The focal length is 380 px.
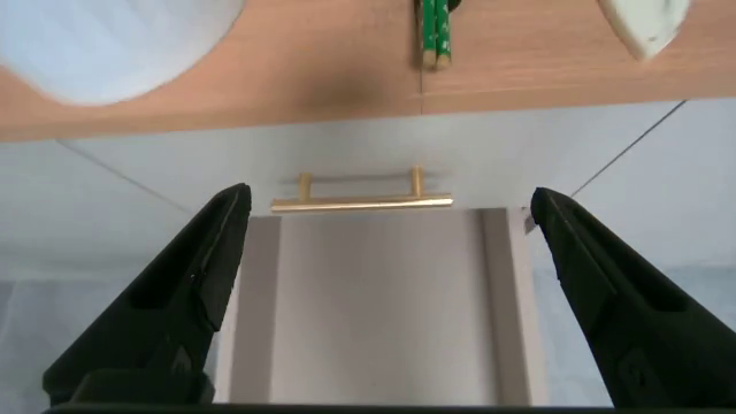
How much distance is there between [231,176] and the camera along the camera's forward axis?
34.6cm

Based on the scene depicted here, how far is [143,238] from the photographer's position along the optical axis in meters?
0.547

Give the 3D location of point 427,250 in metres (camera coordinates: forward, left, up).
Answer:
(0.588, -0.095, -0.070)

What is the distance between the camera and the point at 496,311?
53.6cm

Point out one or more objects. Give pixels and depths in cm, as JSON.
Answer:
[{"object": "holder", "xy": [115, 46], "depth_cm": 18.6}]

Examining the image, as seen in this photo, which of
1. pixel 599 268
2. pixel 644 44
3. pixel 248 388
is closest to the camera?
pixel 599 268

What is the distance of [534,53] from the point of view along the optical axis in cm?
22.6

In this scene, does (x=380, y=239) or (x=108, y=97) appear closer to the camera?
(x=108, y=97)

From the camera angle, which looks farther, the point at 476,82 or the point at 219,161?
the point at 219,161

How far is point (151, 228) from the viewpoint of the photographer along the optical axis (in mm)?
497

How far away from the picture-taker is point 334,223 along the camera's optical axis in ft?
1.993

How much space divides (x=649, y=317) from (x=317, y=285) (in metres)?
0.531

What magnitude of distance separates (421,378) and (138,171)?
442 millimetres

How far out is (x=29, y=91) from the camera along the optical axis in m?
0.246

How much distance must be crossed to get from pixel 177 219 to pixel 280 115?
1.003 ft

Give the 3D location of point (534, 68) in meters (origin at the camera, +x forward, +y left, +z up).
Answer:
(0.223, -0.100, 0.082)

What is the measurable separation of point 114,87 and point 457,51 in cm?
20.2

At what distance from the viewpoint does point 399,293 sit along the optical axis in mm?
570
